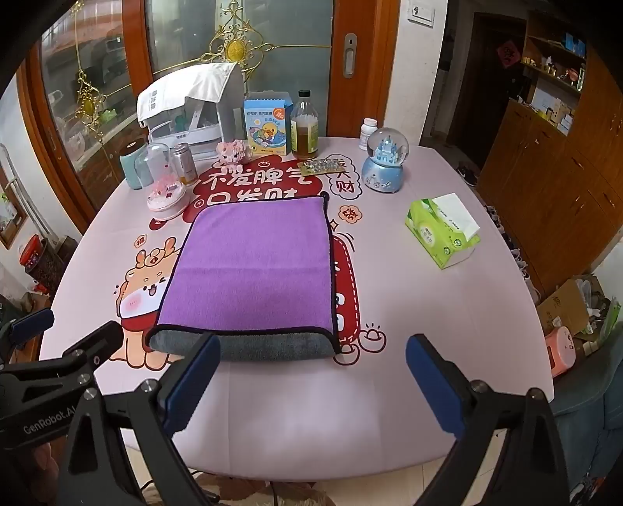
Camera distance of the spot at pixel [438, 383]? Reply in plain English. From the lens, the spot at pixel [438, 383] is about 3.0 inches away.
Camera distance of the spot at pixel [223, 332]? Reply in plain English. From the lens, the spot at pixel [223, 332] is about 12.6 inches away.
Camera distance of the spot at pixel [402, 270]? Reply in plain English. From the lens, the spot at pixel [402, 270] is about 16.1 inches away.
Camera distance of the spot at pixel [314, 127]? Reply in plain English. From the lens, the spot at pixel [314, 127] is about 21.6 inches away.
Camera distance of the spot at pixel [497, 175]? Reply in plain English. From the lens, the spot at pixel [497, 175] is about 60.4 inches away.
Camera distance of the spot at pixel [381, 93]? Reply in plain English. From the lens, the spot at pixel [381, 93] is about 23.6 inches away.
